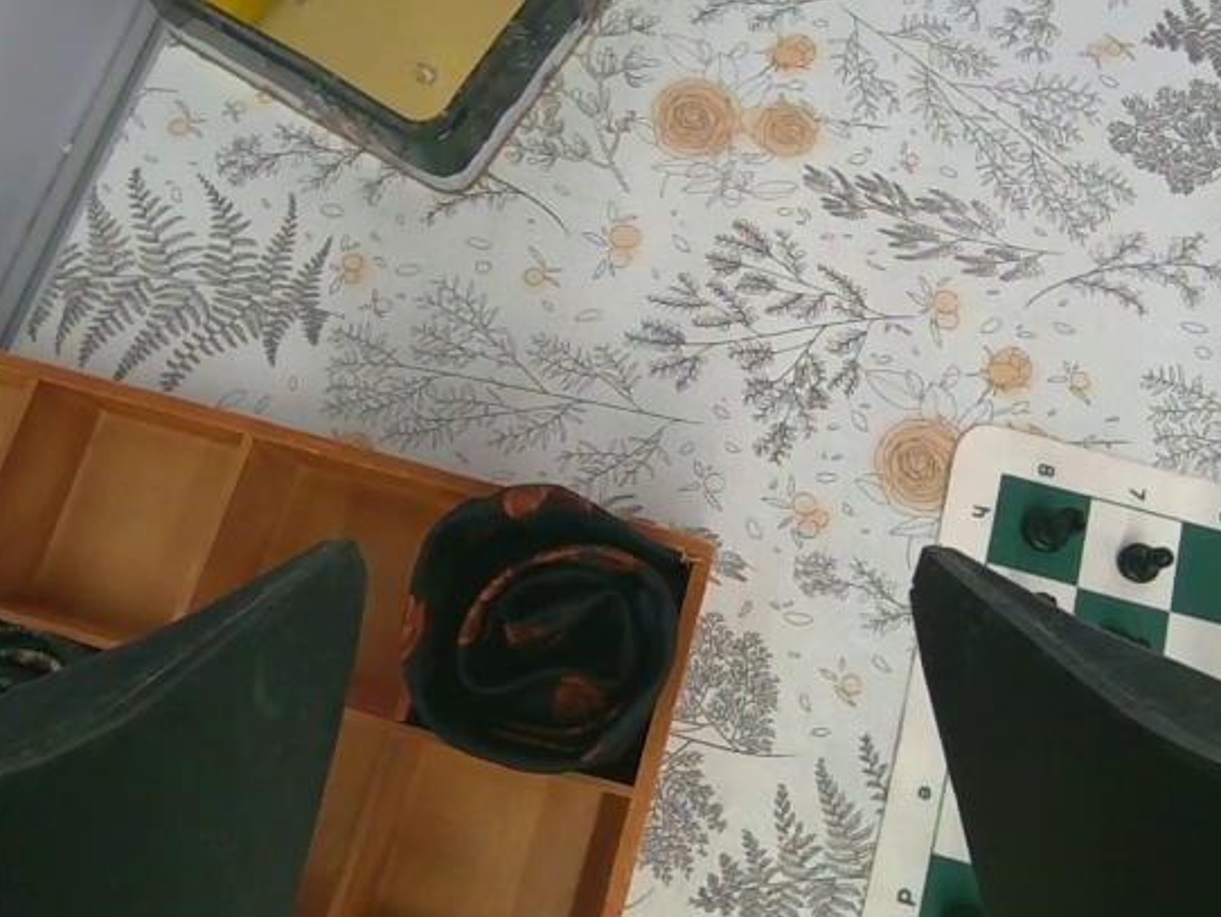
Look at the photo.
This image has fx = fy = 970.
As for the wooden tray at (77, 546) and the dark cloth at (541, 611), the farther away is the wooden tray.
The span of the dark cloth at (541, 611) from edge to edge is 85 millimetres.
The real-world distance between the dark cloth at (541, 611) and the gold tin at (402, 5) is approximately 293 millimetres.
